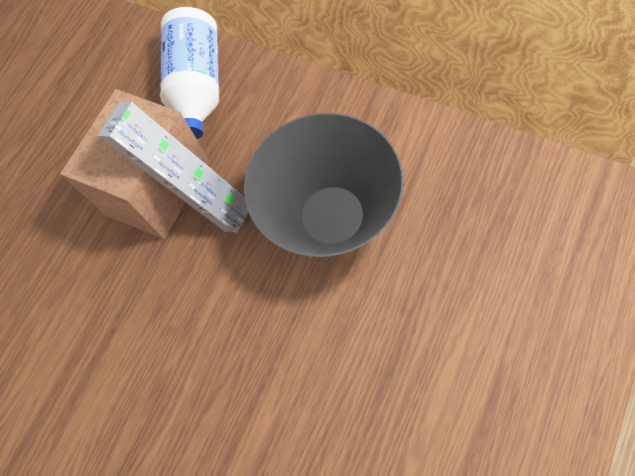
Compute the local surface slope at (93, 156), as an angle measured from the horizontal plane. 0 degrees
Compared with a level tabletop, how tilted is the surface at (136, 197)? 90 degrees
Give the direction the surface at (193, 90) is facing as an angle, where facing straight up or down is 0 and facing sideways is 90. 42 degrees
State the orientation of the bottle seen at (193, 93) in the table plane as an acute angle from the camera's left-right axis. 85 degrees
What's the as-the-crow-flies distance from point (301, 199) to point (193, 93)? 181 millimetres
